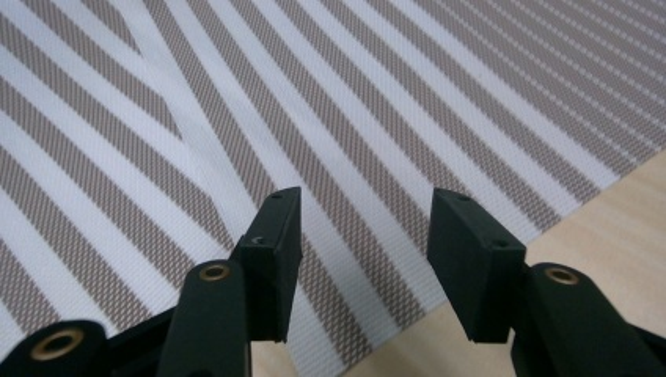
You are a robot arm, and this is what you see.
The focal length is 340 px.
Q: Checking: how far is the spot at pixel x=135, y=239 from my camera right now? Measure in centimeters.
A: The distance between the lens and the spot at pixel x=135, y=239 is 14.3 cm.
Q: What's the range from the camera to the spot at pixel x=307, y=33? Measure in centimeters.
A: The distance between the camera and the spot at pixel x=307, y=33 comes out to 19.6 cm.
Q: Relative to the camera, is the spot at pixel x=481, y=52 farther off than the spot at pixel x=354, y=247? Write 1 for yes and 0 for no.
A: 1
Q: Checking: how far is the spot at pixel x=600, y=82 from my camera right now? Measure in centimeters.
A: The spot at pixel x=600, y=82 lies at roughly 17.0 cm from the camera.
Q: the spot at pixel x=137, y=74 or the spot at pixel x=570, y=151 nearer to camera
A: Of the spot at pixel x=137, y=74 and the spot at pixel x=570, y=151, the lower depth value goes to the spot at pixel x=570, y=151.
